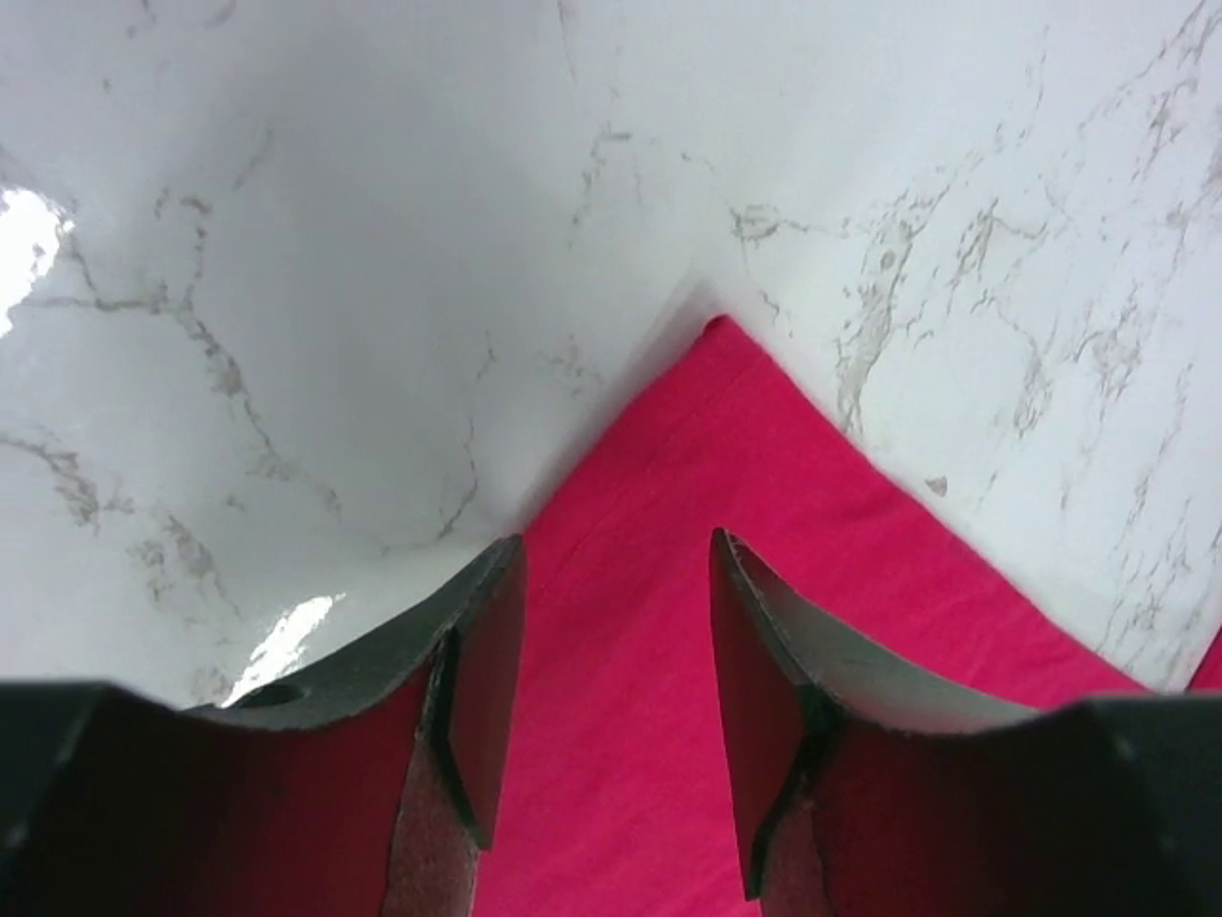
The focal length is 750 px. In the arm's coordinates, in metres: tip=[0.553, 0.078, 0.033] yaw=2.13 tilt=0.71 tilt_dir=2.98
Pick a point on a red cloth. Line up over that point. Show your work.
Red cloth: at (617, 822)
Going straight down, the gripper lands at: (575, 523)
Error right in the picture ~ 0.012 m
Error up in the picture ~ -0.095 m
Picture right, in the arm's axes = (cos(yaw), sin(yaw)) = (cos(2.13), sin(2.13)) = (-0.531, 0.848)
Picture up, in the arm's axes = (-sin(yaw), cos(yaw)) = (-0.848, -0.531)
Move = error right * picture right + error up * picture up = 0.012 * (-0.531, 0.848) + (-0.095) * (-0.848, -0.531) = (0.074, 0.061) m
Target = tip + move = (0.553, 0.078) + (0.074, 0.061) = (0.627, 0.139) m
Distance to move = sqrt(0.074**2 + 0.061**2) = 0.096 m
Lined up to begin with (within 0.02 m)? 0.096 >= 0.02, so no
